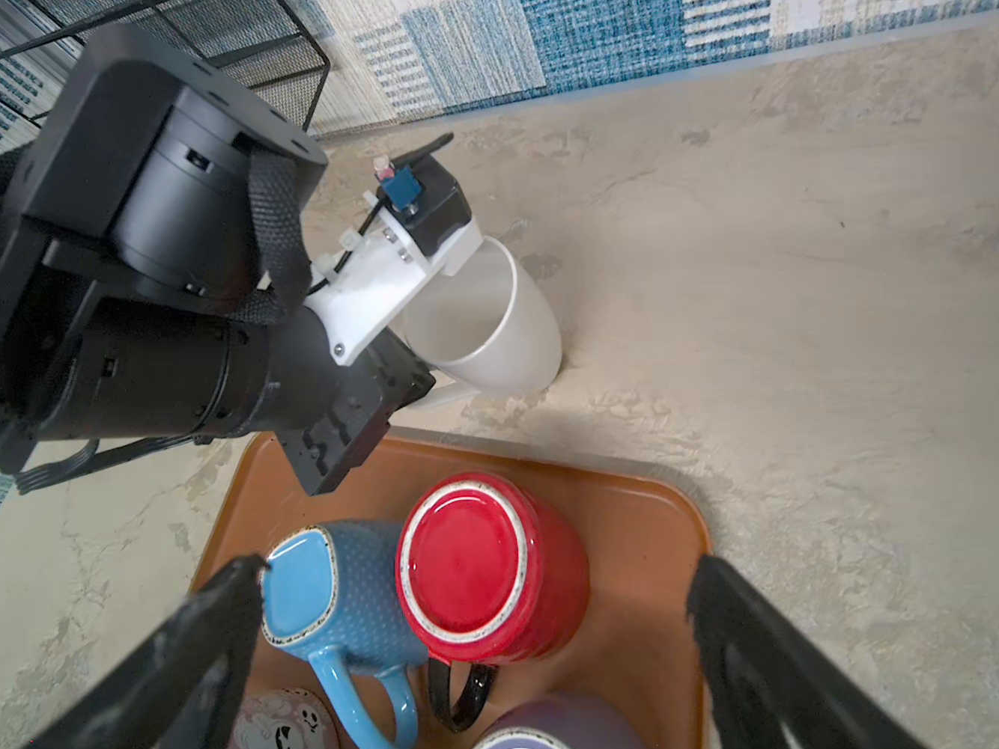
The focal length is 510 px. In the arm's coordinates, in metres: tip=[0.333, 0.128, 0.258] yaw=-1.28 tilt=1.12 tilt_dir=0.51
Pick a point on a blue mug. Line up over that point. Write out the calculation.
Blue mug: at (327, 584)
Going straight down, the gripper lands at: (650, 648)
Gap right in the picture ≈ -0.141 m
Gap up in the picture ≈ 0.025 m
Picture right, in the arm's axes = (cos(yaw), sin(yaw)) = (cos(-1.28), sin(-1.28)) = (0.287, -0.958)
Picture up, in the arm's axes = (-sin(yaw), cos(yaw)) = (0.958, 0.287)
Move = gap right · picture right + gap up · picture up = -0.141 · (0.287, -0.958) + 0.025 · (0.958, 0.287) = (-0.017, 0.142) m
Target = tip + move = (0.333, 0.128) + (-0.017, 0.142) = (0.316, 0.270) m
Length of the move = √((-0.017)² + 0.142²) = 0.143 m
Lined up already (within 0.02 m)? 0.143 ≥ 0.02, so no
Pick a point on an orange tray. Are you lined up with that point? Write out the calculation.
Orange tray: at (631, 658)
Going straight down, the gripper lands at: (650, 648)
Gap right in the picture ≈ -0.012 m
Gap up in the picture ≈ -0.004 m
Picture right, in the arm's axes = (cos(yaw), sin(yaw)) = (cos(-1.28), sin(-1.28)) = (0.287, -0.958)
Picture up, in the arm's axes = (-sin(yaw), cos(yaw)) = (0.958, 0.287)
Move = gap right · picture right + gap up · picture up = -0.012 · (0.287, -0.958) + (-0.004) · (0.958, 0.287) = (-0.007, 0.010) m
Target = tip + move = (0.333, 0.128) + (-0.007, 0.010) = (0.326, 0.138) m
Length of the move = √((-0.007)² + 0.010²) = 0.012 m
Lined up (within 0.02 m)? 0.012 < 0.02, so yes
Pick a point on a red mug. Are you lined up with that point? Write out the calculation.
Red mug: at (492, 562)
Going straight down, the gripper lands at: (650, 648)
Gap right in the picture ≈ -0.057 m
Gap up in the picture ≈ 0.032 m
Picture right, in the arm's axes = (cos(yaw), sin(yaw)) = (cos(-1.28), sin(-1.28)) = (0.287, -0.958)
Picture up, in the arm's axes = (-sin(yaw), cos(yaw)) = (0.958, 0.287)
Move = gap right · picture right + gap up · picture up = -0.057 · (0.287, -0.958) + 0.032 · (0.958, 0.287) = (0.014, 0.064) m
Target = tip + move = (0.333, 0.128) + (0.014, 0.064) = (0.347, 0.192) m
Length of the move = √(0.014² + 0.064²) = 0.066 m
Lined up (within 0.02 m)? 0.066 ≥ 0.02, so no
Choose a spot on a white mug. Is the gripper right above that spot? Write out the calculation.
White mug: at (511, 350)
Going straight down, the gripper lands at: (650, 648)
Gap right in the picture ≈ -0.041 m
Gap up in the picture ≈ 0.138 m
Picture right, in the arm's axes = (cos(yaw), sin(yaw)) = (cos(-1.28), sin(-1.28)) = (0.287, -0.958)
Picture up, in the arm's axes = (-sin(yaw), cos(yaw)) = (0.958, 0.287)
Move = gap right · picture right + gap up · picture up = -0.041 · (0.287, -0.958) + 0.138 · (0.958, 0.287) = (0.120, 0.079) m
Target = tip + move = (0.333, 0.128) + (0.120, 0.079) = (0.453, 0.207) m
Length of the move = √(0.120² + 0.079²) = 0.144 m
Lined up (within 0.02 m)? 0.144 ≥ 0.02, so no
